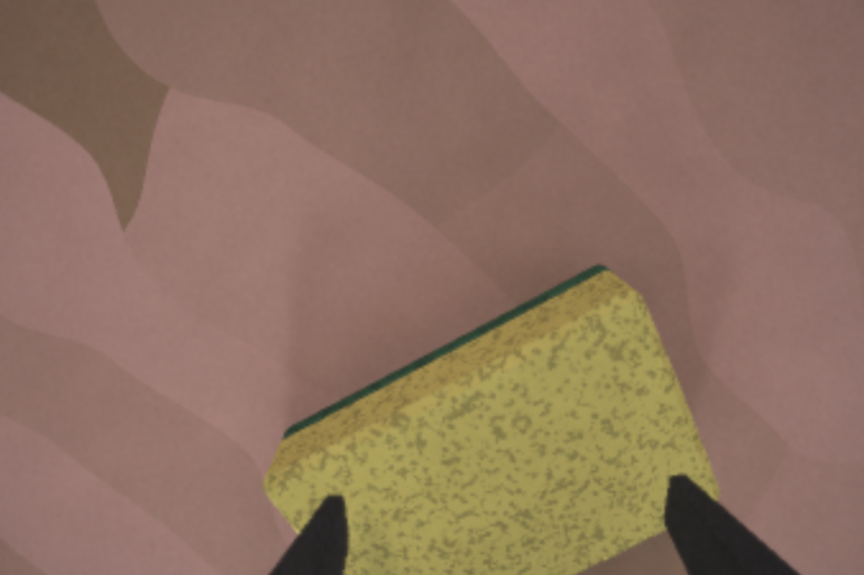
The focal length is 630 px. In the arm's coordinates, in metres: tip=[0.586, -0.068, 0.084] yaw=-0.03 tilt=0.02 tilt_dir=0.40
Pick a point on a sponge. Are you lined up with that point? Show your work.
Sponge: pixel (499, 458)
Going straight down, the gripper lands at: (503, 478)
Error right in the image ≈ 0.000 m
Error up in the image ≈ 0.005 m
Image right, in the arm's axes = (cos(yaw), sin(yaw)) = (cos(-0.03), sin(-0.03)) = (1.000, -0.030)
Image up, in the arm's axes = (-sin(yaw), cos(yaw)) = (0.030, 1.000)
Move = error right × image right + error up × image up = 0.000 × (1.000, -0.030) + 0.005 × (0.030, 1.000) = (0.000, 0.005) m
Target = tip + move = (0.586, -0.068) + (0.000, 0.005) = (0.586, -0.063) m
Distance to move = √(0.000² + 0.005²) = 0.005 m
Lined up (within 0.02 m)? 0.005 < 0.02, so yes
